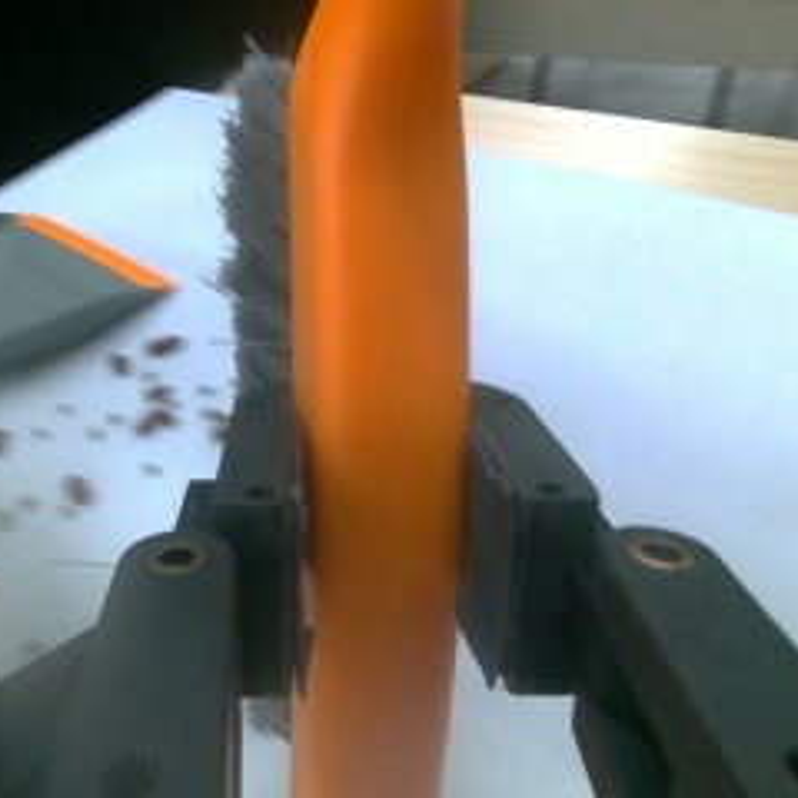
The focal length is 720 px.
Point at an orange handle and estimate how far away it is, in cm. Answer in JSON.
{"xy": [374, 101], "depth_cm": 8.0}
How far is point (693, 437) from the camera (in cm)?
24.9
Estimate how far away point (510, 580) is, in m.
0.076
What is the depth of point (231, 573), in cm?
6.8
